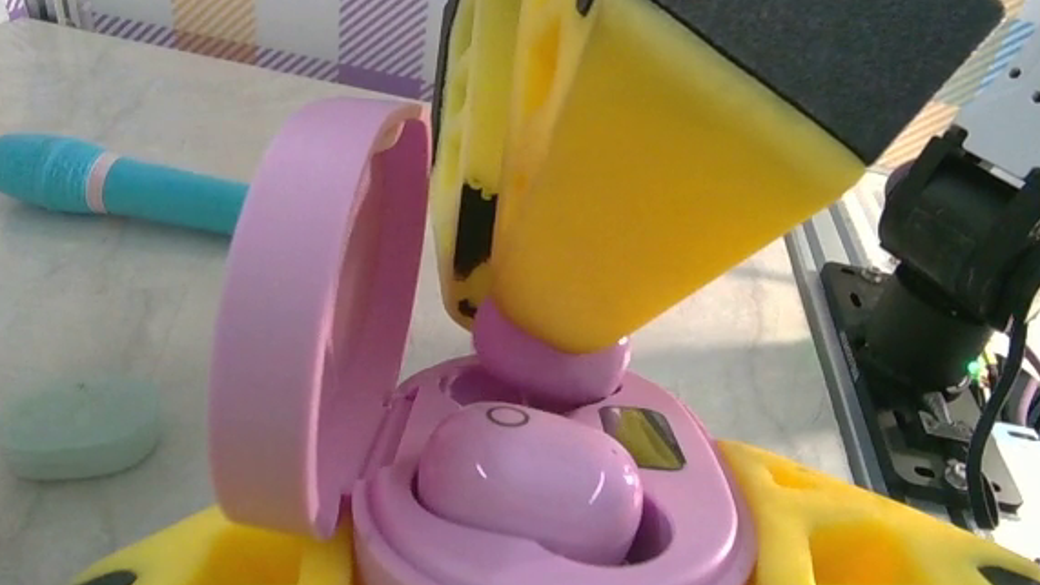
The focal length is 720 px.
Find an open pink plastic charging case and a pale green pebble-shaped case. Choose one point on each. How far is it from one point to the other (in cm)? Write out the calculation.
Open pink plastic charging case: pixel (540, 569), depth ~ 5.6 cm
Pale green pebble-shaped case: pixel (81, 427), depth ~ 29.1 cm
Difference across the image ~ 19.9 cm
Depth difference = 29.1 - 5.6 = 23.5 cm
Straight-line distance = sqrt(difference across the image**2 + depth difference**2) = sqrt(19.9**2 + 23.5**2) = 30.8 cm
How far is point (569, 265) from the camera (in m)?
0.081
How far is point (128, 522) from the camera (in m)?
0.286
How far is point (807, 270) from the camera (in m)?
0.531
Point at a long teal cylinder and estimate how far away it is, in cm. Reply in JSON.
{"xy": [102, 181], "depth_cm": 41.9}
